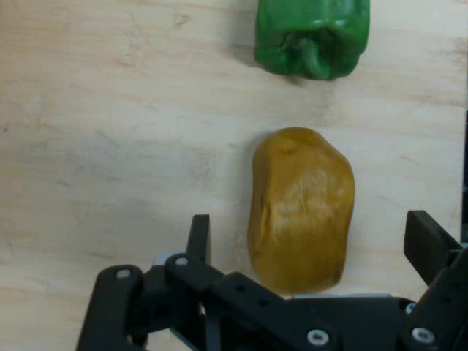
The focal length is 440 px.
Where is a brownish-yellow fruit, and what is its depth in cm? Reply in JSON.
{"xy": [303, 197], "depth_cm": 21.1}
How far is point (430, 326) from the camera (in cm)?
9.6
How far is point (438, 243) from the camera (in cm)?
15.4
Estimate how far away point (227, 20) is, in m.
0.272
